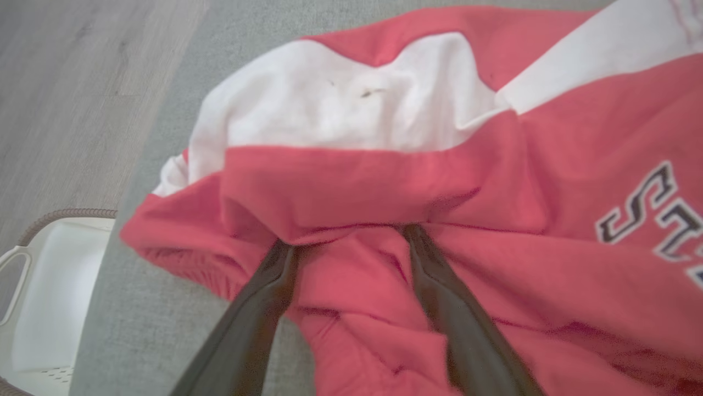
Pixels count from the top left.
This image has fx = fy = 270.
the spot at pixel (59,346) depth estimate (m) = 0.35
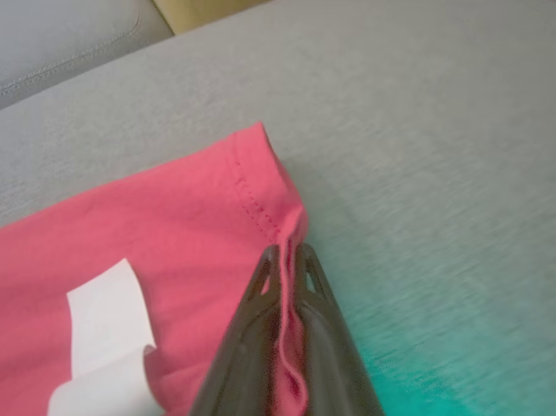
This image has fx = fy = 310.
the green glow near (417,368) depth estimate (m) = 0.09
